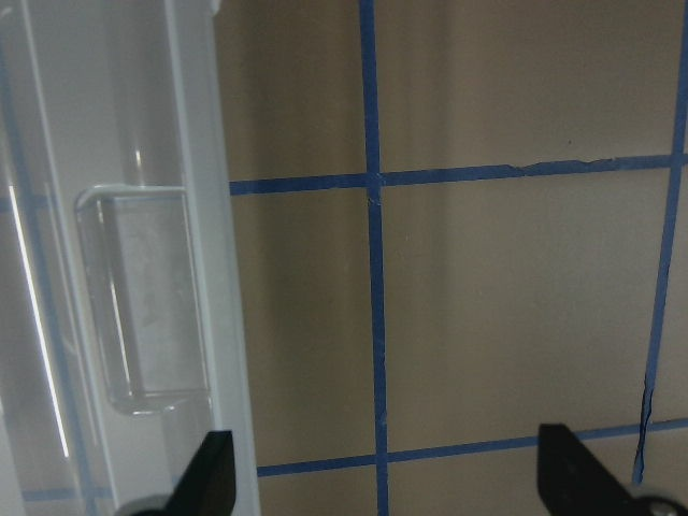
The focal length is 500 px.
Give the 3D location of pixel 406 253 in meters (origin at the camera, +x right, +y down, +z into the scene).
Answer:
(0.043, -0.001, 0.381)

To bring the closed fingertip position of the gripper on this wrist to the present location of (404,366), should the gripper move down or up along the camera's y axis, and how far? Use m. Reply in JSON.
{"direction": "down", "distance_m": 0.031}

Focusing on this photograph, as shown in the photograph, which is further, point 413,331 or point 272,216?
point 413,331

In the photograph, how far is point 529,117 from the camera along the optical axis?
0.364 metres

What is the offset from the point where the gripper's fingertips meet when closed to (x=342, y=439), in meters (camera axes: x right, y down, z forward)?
(-0.018, 0.096, 0.259)

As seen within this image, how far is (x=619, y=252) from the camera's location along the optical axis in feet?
1.312

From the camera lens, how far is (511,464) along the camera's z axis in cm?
44.4

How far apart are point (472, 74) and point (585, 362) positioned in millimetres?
258

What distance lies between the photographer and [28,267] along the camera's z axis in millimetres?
355

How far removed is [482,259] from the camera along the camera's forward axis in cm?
38.9

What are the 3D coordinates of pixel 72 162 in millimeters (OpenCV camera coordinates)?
(-190, -63, 339)

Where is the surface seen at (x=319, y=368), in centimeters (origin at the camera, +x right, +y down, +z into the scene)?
(-2.5, 9.1, 40.0)

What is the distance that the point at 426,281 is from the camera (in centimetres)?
38.9

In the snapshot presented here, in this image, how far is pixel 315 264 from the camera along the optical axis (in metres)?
0.377

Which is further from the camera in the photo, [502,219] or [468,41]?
[502,219]

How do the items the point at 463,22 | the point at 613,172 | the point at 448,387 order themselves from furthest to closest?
the point at 448,387 > the point at 613,172 > the point at 463,22

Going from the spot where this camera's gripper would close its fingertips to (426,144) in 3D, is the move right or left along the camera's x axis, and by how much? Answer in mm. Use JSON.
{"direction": "right", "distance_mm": 44}

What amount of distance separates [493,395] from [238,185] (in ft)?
0.893

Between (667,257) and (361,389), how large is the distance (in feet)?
0.895

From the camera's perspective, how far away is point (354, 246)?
376mm

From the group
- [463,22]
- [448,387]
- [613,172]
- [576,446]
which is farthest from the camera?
[448,387]

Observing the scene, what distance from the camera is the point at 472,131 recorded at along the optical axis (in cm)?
36.2

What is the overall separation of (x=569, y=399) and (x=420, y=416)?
132 millimetres

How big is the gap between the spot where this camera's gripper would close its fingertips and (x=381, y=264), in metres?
0.229

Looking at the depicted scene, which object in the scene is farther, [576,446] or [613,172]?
[613,172]

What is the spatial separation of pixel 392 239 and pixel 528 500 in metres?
0.284

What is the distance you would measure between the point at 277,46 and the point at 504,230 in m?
0.213
